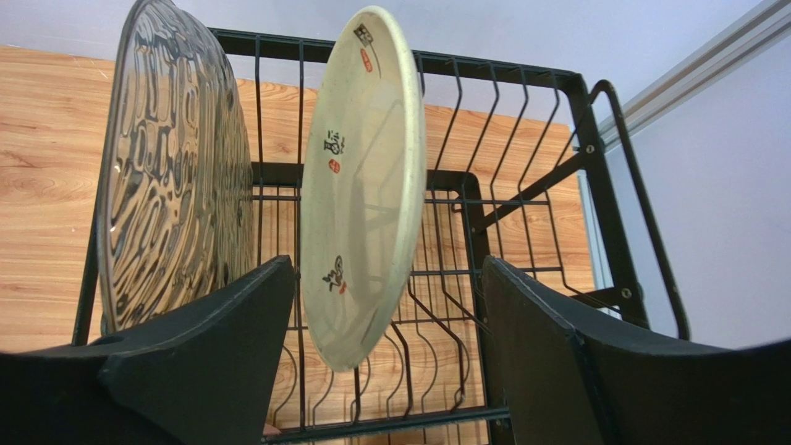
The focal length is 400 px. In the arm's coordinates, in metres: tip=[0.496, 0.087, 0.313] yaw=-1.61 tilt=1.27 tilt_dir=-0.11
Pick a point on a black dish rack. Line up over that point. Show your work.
Black dish rack: at (457, 201)
Where the gripper would land: (328, 337)
Gap right in the picture ≈ 0.127 m
Gap up in the picture ≈ 0.139 m
Picture right, in the arm's axes = (cos(yaw), sin(yaw)) = (cos(-1.61), sin(-1.61)) = (-0.039, -0.999)
Picture up, in the arm's axes = (-sin(yaw), cos(yaw)) = (0.999, -0.039)
Move = gap right × picture right + gap up × picture up = 0.127 × (-0.039, -0.999) + 0.139 × (0.999, -0.039) = (0.134, -0.132) m
Goal = tip + move = (0.496, 0.087) + (0.134, -0.132) = (0.630, -0.045) m
Distance to move = √(0.134² + (-0.132)²) = 0.188 m
Already lined up (within 0.02 m)? 0.188 ≥ 0.02, so no
